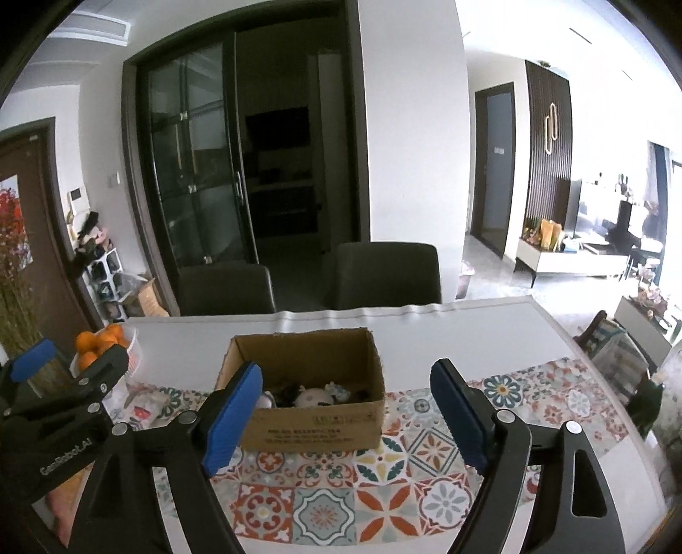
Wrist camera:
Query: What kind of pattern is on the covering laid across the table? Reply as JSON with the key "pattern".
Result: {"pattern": "square tiles with floral and geometric designs"}
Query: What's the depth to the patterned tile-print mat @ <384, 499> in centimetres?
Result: 30
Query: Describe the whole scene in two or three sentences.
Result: A white-topped table stands in a home, with an open cardboard box on a patterned runner and some oranges at the left. Two dark chairs are on the far side, in front of a dark-framed sliding glass door, and a living area is visible to the right. Black gripper arms with blue pads reach in from the bottom of the view.
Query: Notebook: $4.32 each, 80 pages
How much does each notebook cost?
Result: Each notebook costs $4.32.
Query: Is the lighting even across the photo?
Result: No, the right side is very bright and washed out while the room behind the glass door is dark.
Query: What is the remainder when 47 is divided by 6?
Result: The remainder is 5.
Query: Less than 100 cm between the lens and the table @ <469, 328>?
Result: Yes.
